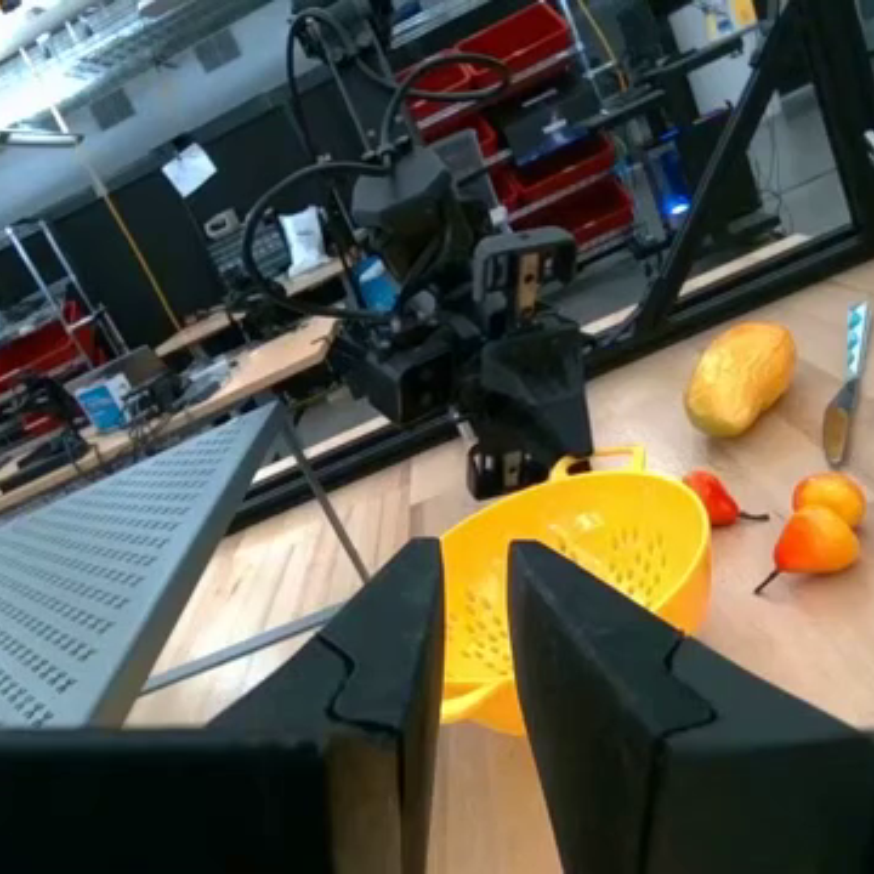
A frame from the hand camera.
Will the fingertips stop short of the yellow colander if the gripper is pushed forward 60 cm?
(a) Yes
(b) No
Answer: b
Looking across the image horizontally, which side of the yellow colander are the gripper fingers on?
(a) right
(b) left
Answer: b
